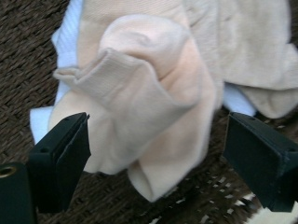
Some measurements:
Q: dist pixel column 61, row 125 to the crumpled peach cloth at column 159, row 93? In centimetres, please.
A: 5.0
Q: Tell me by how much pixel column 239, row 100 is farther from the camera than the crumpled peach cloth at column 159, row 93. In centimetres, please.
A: 7.5
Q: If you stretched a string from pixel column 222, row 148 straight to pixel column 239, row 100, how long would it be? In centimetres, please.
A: 4.6
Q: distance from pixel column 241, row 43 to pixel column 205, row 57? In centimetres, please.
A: 3.7
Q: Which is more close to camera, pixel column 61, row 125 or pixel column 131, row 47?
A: pixel column 61, row 125
